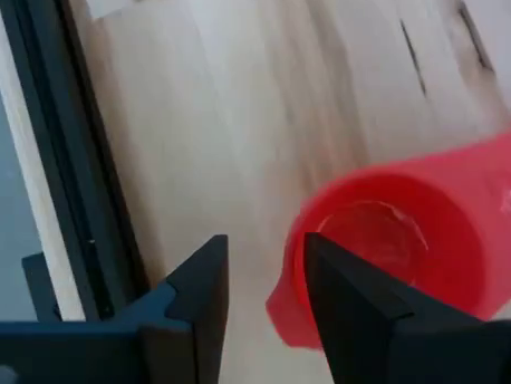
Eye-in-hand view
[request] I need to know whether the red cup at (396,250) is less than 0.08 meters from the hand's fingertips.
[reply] Yes.
